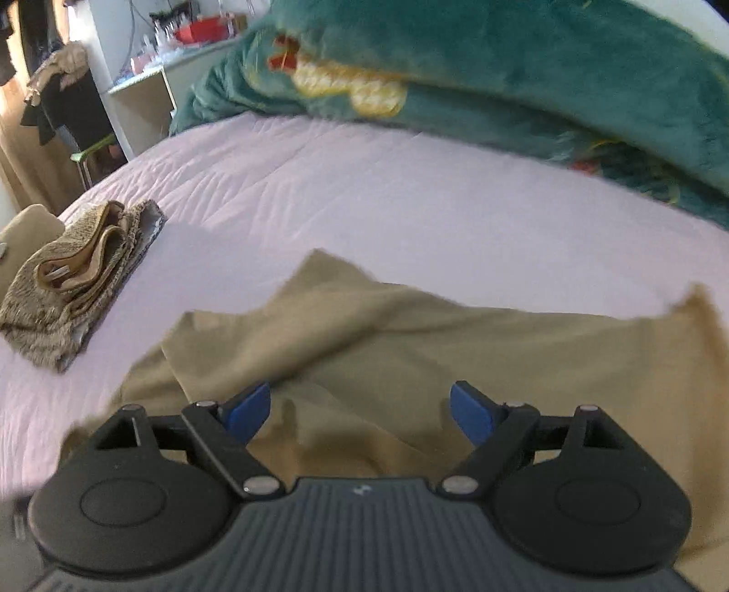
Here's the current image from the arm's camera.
depth at the folded tweed garment at <73, 292>: 24.8 cm
estimated depth of the tan garment at <410, 346>: 19.7 cm
the tan garment at <410, 346> distance from the green plush blanket at <501, 68>: 36.3 cm
depth reading for the point at <493, 193>: 35.3 cm
far object the point at <342, 34> vs the point at <228, 97>: the point at <228, 97>
the green plush blanket at <501, 68> depth value: 31.3 cm
